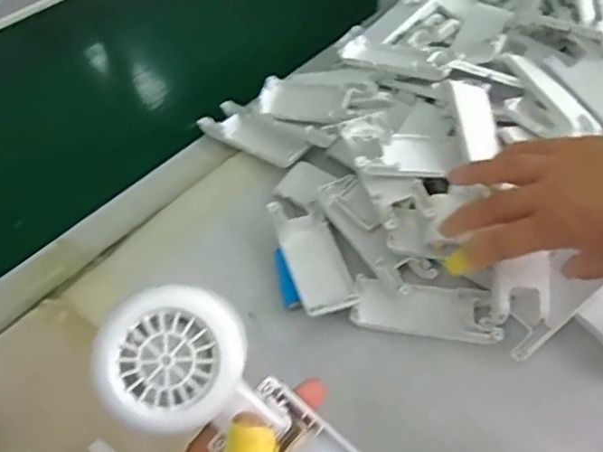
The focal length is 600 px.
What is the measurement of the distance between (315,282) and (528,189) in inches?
6.21

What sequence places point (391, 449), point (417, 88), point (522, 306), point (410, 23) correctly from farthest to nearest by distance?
point (410, 23) > point (417, 88) > point (522, 306) > point (391, 449)

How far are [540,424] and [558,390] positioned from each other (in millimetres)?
28

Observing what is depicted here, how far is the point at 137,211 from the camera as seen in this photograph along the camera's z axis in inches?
19.05

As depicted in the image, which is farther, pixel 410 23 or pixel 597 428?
pixel 410 23

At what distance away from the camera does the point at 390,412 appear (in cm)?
38.2

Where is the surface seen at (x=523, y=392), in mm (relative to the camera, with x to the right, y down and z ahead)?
(147, 110, 386)

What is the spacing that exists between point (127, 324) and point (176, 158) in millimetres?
301

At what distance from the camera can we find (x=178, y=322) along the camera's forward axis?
239 mm

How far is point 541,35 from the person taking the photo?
53.3 centimetres

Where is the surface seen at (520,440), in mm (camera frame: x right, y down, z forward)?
(138, 136, 371)

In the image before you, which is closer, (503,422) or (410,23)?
(503,422)

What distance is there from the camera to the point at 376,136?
45.4 centimetres

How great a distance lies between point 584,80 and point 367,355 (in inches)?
11.56

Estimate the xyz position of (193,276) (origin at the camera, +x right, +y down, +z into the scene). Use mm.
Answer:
(-80, 38, 454)

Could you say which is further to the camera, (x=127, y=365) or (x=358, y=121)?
(x=358, y=121)

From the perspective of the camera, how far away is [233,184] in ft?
1.655

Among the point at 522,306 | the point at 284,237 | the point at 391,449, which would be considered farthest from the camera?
the point at 284,237

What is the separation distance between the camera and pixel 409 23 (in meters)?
0.574

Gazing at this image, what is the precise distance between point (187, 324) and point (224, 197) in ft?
0.872

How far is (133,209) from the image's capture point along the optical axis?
484mm

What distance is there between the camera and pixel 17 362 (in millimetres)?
413

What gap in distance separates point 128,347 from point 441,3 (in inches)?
19.34
